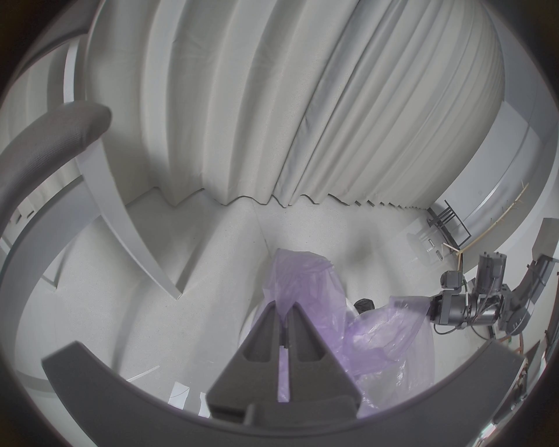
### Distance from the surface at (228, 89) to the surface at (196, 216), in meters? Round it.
0.44

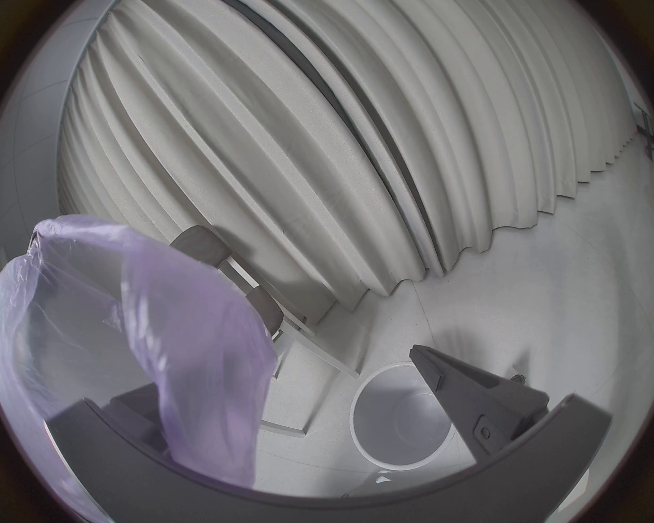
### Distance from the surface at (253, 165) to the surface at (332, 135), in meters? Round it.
0.31

